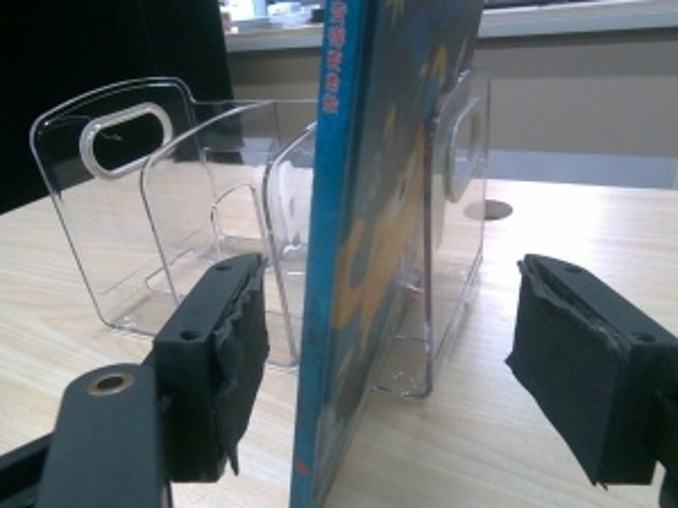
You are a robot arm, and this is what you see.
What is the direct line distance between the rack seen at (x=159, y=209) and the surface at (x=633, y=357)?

The surface at (x=633, y=357) lies at a distance from the rack seen at (x=159, y=209) of about 272 mm.

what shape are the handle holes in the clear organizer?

they're elongated ovals with rounded ends.

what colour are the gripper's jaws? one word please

black

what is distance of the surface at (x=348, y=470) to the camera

The camera depth at the surface at (x=348, y=470) is 227 mm.

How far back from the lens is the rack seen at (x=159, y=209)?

The distance from the camera to the rack seen at (x=159, y=209) is 294 mm.

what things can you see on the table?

a book and a clear plastic organizer

